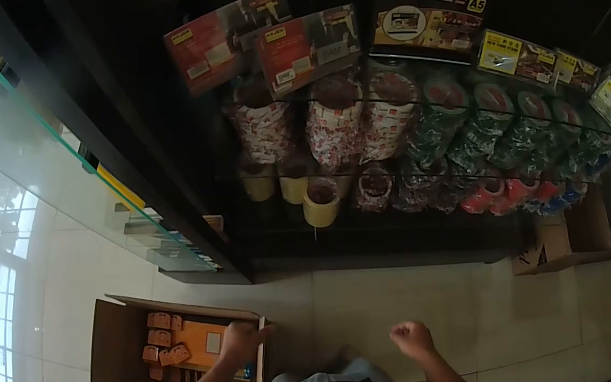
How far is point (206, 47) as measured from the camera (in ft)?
1.639

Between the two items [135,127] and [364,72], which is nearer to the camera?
[135,127]

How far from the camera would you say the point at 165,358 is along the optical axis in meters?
1.147

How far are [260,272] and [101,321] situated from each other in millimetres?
701

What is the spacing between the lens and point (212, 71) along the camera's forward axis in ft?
1.719

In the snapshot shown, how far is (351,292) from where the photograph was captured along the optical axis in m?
1.455

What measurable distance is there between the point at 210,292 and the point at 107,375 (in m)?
0.628

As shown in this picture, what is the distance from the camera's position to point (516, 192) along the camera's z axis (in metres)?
0.826

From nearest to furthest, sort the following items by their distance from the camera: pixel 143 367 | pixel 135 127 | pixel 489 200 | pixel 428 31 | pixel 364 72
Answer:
pixel 135 127
pixel 428 31
pixel 364 72
pixel 489 200
pixel 143 367

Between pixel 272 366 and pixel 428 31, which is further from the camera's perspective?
pixel 272 366

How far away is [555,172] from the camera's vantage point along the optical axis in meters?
0.733

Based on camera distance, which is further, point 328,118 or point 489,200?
point 489,200

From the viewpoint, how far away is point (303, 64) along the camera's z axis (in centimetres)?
52.5

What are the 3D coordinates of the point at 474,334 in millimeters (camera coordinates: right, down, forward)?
(778, 639, 1260)

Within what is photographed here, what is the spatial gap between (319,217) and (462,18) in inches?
24.08

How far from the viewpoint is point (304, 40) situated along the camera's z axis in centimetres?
50.4

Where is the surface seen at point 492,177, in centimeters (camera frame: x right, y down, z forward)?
(55.5, -5.5, 87.3)

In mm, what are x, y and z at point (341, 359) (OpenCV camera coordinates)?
(165, 771, 1372)

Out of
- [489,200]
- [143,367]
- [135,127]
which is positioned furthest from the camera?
[143,367]

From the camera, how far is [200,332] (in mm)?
1223

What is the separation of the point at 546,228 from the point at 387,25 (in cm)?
114.5

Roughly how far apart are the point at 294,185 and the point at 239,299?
0.790 metres

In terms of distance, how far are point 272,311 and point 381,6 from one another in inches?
51.39
